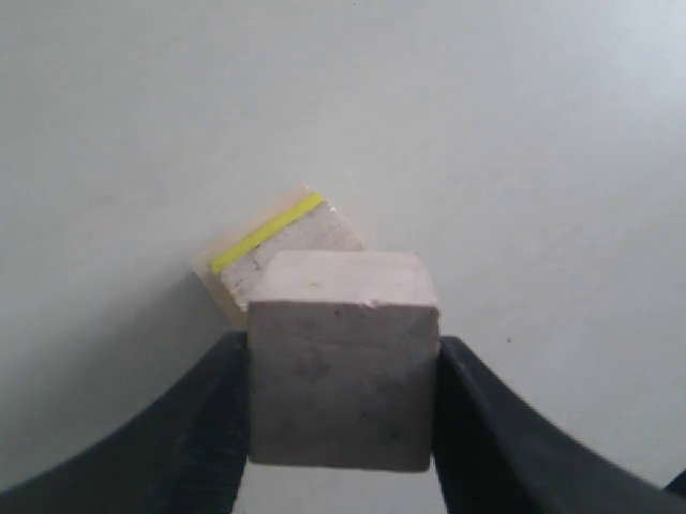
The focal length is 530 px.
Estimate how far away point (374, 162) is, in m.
0.399
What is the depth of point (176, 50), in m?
0.386
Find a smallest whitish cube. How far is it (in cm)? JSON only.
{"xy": [344, 321], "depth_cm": 10.6}
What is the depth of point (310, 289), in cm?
11.2
